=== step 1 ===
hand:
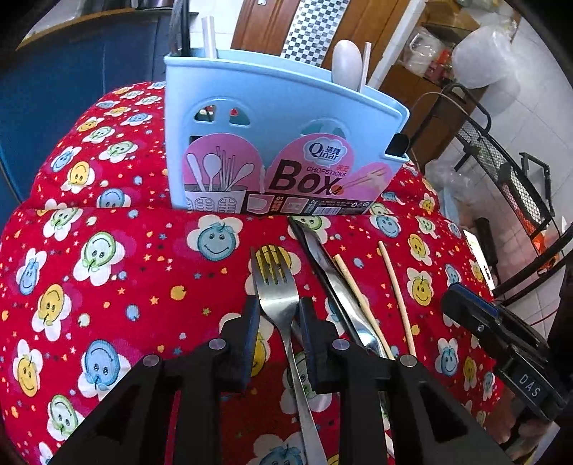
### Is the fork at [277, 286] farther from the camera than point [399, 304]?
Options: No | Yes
No

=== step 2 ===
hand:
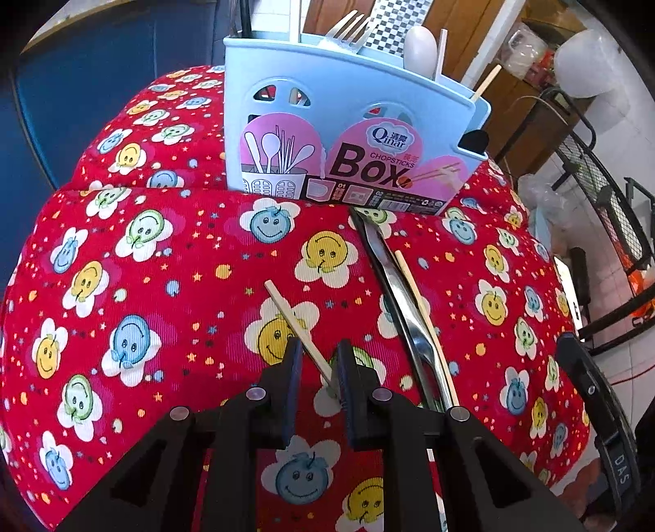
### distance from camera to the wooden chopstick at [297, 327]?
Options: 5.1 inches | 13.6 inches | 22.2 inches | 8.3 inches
5.1 inches

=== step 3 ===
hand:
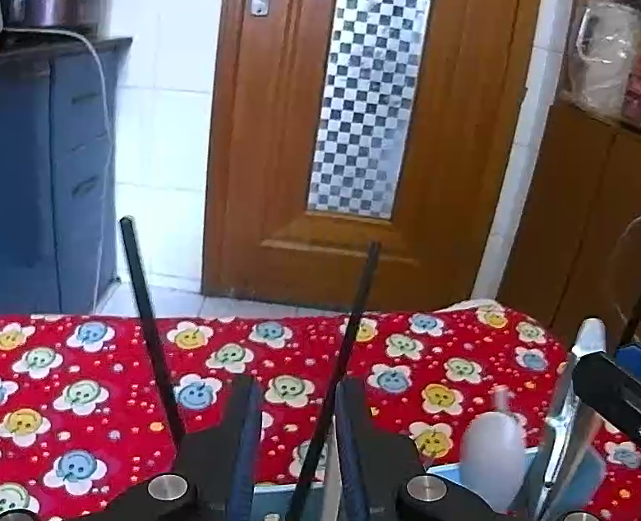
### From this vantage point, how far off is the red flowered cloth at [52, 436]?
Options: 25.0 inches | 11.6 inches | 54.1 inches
11.6 inches

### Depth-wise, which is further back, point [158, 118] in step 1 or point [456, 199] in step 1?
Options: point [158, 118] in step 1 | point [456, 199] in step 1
point [456, 199] in step 1

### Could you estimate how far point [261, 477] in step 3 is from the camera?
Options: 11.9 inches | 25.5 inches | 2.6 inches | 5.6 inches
11.9 inches

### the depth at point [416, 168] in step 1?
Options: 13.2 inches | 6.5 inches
13.2 inches

